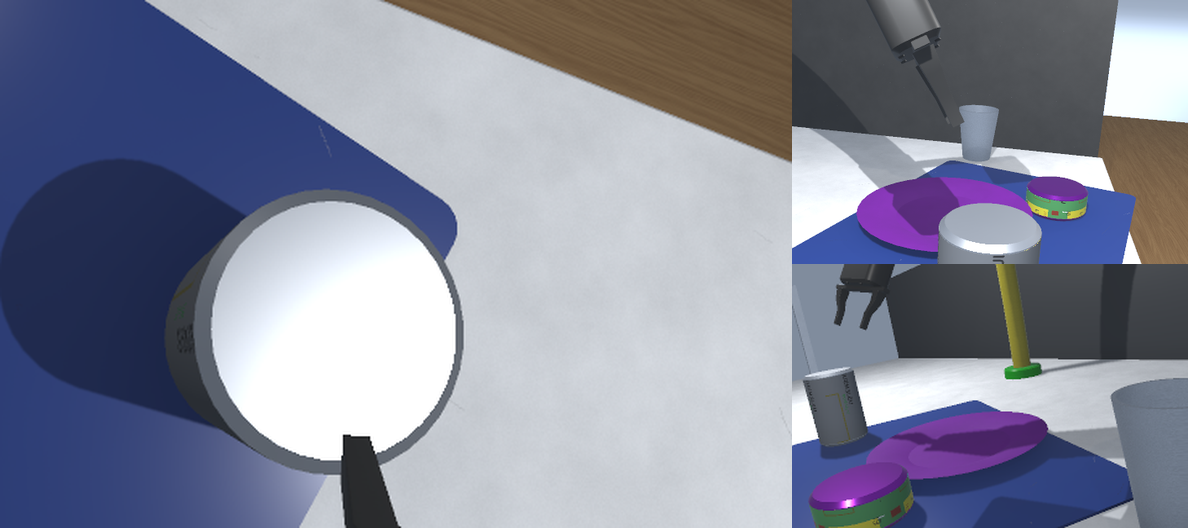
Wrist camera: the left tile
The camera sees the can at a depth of 22 centimetres.
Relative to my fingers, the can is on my right.
